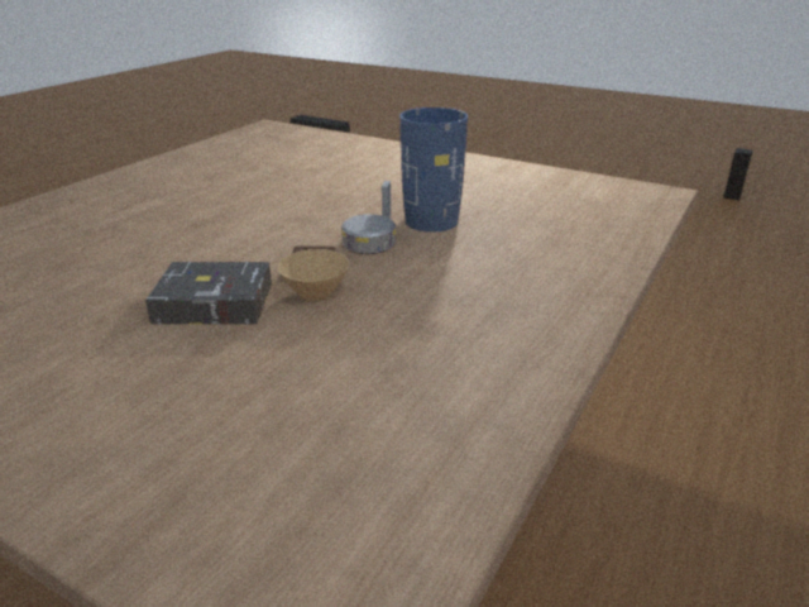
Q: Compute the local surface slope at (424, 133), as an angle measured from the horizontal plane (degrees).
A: 90
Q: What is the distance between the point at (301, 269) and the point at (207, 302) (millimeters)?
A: 146
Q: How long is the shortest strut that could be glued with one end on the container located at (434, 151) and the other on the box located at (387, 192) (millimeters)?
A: 19
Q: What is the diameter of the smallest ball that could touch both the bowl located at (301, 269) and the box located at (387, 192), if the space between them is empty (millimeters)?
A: 181
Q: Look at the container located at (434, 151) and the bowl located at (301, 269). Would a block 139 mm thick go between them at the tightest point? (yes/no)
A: yes
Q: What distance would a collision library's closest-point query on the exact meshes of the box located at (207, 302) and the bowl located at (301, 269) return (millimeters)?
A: 20
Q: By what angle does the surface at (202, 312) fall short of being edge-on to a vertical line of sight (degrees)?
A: 0
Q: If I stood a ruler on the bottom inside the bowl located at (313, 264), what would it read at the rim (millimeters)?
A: 38
